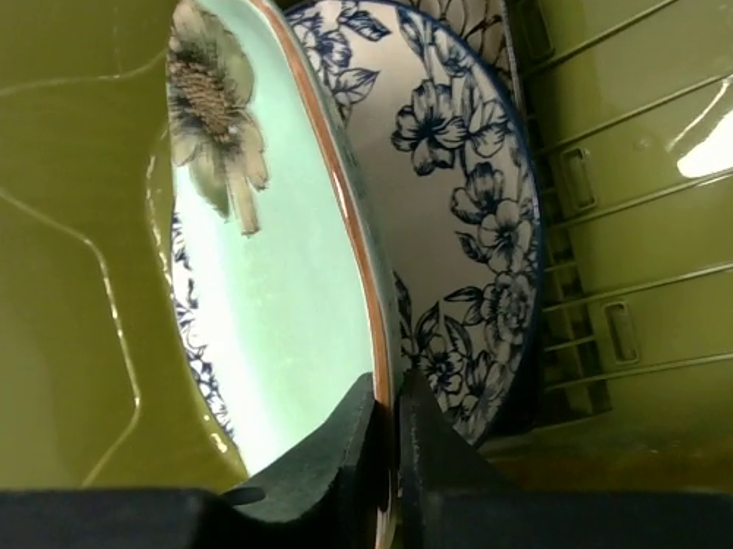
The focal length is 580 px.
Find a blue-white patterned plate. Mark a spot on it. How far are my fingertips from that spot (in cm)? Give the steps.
Where the fingertips would meet: pixel (393, 385), depth ≈ 14.9 cm
Blue-white patterned plate: pixel (432, 123), depth ≈ 19.7 cm
Ahead = object depth − fingertip depth = 19.7 − 14.9 = 4.8 cm
Right of the fingertips ≈ 1.1 cm
Down from the fingertips ≈ -8.3 cm
Total distance = √(ahead² + right² + down²) = √(4.8² + 1.1² + (-8.3)²) = 9.7 cm
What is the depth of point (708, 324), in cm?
21.5
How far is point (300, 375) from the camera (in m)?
0.220
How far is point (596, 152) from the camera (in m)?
0.226
